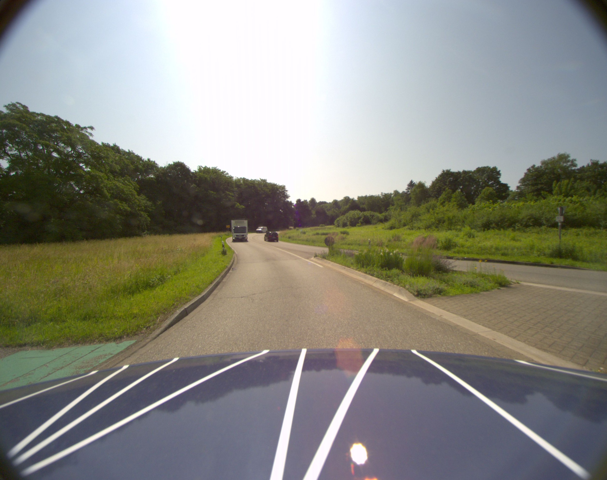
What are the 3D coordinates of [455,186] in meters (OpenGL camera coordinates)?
(54.82, 20.43, -77.63)

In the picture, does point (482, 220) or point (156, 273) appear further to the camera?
point (482, 220)

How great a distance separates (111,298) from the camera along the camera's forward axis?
5.08 meters

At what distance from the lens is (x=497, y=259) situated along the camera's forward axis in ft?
36.7

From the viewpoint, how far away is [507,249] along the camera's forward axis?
12179 millimetres

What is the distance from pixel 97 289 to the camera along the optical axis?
5.16m

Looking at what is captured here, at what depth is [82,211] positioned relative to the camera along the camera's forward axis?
30480mm

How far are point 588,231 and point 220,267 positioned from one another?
2495 centimetres

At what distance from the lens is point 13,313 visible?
3.97 m

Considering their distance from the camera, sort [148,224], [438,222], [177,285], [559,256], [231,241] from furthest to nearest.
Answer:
1. [148,224]
2. [231,241]
3. [438,222]
4. [559,256]
5. [177,285]

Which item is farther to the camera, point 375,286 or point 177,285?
point 177,285

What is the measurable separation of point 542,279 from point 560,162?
97323 millimetres

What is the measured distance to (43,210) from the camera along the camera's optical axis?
1095 inches

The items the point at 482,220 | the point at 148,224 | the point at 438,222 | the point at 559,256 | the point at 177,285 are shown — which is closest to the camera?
the point at 177,285

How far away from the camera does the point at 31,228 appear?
2922 cm

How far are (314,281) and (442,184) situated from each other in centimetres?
9018

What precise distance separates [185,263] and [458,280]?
11.1 metres

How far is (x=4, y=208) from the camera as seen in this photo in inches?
996

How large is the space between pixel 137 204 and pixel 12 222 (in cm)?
1887

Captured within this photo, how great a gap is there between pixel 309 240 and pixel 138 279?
26436 millimetres

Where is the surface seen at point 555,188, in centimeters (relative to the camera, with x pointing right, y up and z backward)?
(3141, 677, -2665)

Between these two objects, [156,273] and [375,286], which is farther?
[156,273]

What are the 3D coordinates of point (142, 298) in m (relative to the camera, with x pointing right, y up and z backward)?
(-4.20, -1.44, -5.53)
